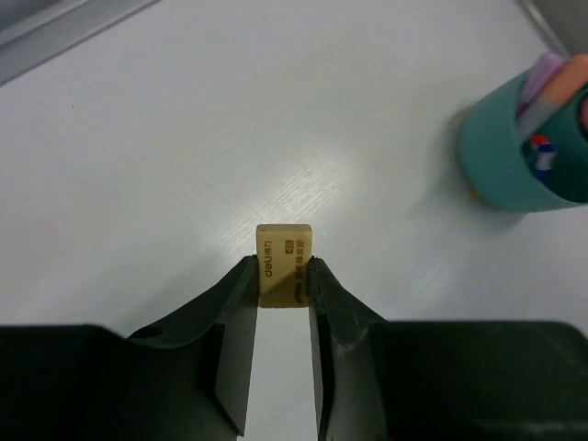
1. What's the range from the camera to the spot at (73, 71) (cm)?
32.5
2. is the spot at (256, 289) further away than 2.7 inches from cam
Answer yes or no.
yes
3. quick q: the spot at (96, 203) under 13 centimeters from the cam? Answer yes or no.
no
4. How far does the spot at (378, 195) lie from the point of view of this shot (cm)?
39.1
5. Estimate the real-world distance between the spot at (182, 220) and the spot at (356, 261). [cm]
17.9
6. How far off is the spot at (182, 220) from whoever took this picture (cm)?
33.5
